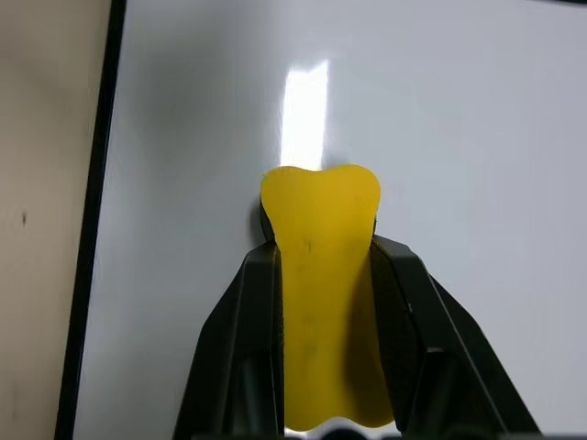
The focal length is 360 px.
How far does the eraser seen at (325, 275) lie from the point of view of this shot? Around 9.1 cm
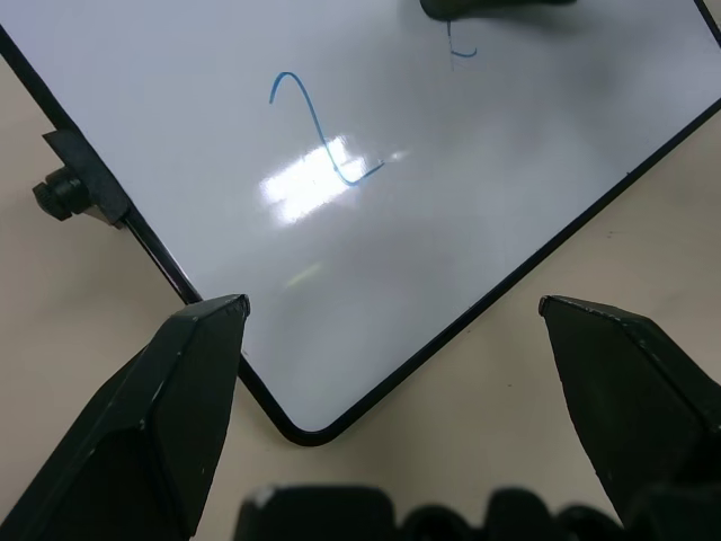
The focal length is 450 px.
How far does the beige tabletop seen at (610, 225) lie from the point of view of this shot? Around 19.1 cm
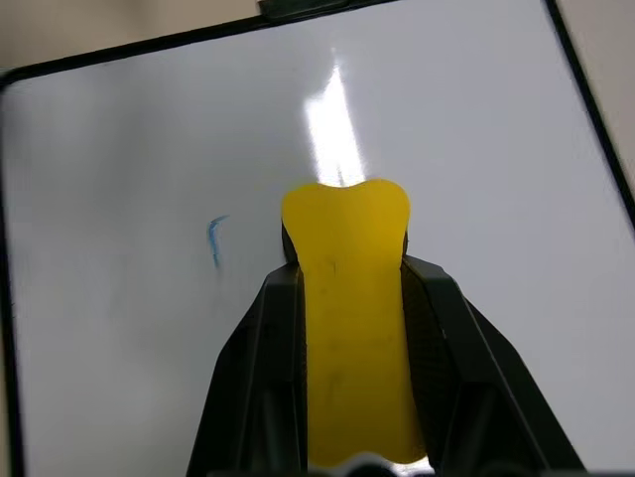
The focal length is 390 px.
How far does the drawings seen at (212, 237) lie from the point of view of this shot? Around 12.5 cm
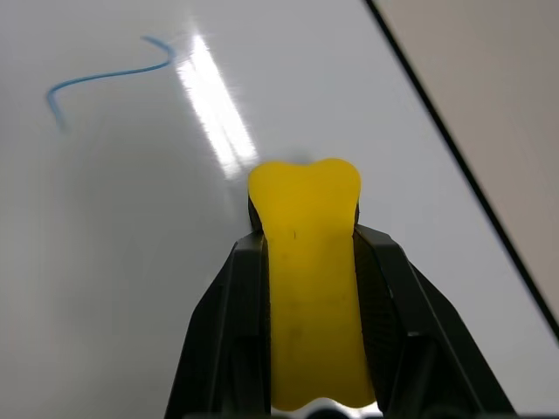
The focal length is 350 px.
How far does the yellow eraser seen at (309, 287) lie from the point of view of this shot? Around 8.5 cm
